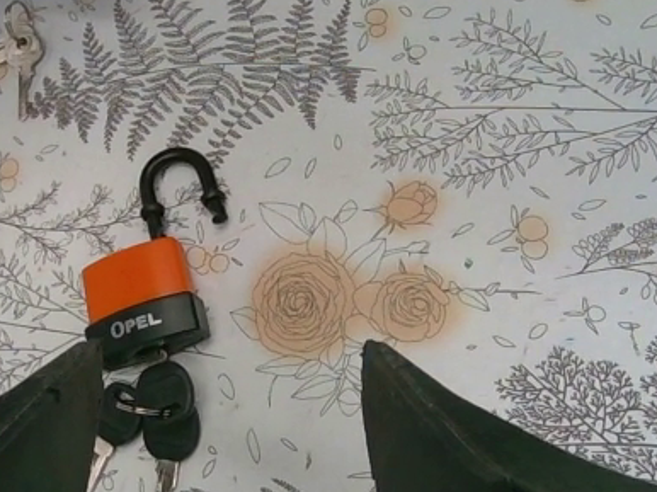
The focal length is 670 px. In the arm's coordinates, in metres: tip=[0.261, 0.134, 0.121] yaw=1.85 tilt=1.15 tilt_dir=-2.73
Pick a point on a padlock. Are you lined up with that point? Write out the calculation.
Padlock: pixel (143, 307)
Going straight down, the gripper lands at: (315, 394)
Offset right in the picture: about -0.060 m
Offset up in the picture: about 0.032 m
Picture right, in the arm's axes = (cos(yaw), sin(yaw)) = (cos(1.85), sin(1.85)) = (-0.276, 0.961)
Picture up, in the arm's axes = (-sin(yaw), cos(yaw)) = (-0.961, -0.276)
Move = offset right * picture right + offset up * picture up = -0.060 * (-0.276, 0.961) + 0.032 * (-0.961, -0.276) = (-0.014, -0.066) m
New position = tip + move = (0.261, 0.134) + (-0.014, -0.066) = (0.247, 0.068) m
Length of the move = sqrt((-0.014)^2 + (-0.066)^2) = 0.067 m
Lined up (within 0.02 m)? 0.067 >= 0.02, so no
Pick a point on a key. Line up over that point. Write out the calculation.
Key: pixel (165, 390)
Going straight down, the gripper lands at: (315, 394)
Offset right in the picture: about -0.053 m
Offset up in the picture: about 0.002 m
Picture right, in the arm's axes = (cos(yaw), sin(yaw)) = (cos(1.85), sin(1.85)) = (-0.276, 0.961)
Picture up, in the arm's axes = (-sin(yaw), cos(yaw)) = (-0.961, -0.276)
Move = offset right * picture right + offset up * picture up = -0.053 * (-0.276, 0.961) + 0.002 * (-0.961, -0.276) = (0.013, -0.051) m
New position = tip + move = (0.261, 0.134) + (0.013, -0.051) = (0.274, 0.083) m
Length of the move = sqrt(0.013^2 + (-0.051)^2) = 0.053 m
Lined up already (within 0.02 m)? 0.053 >= 0.02, so no
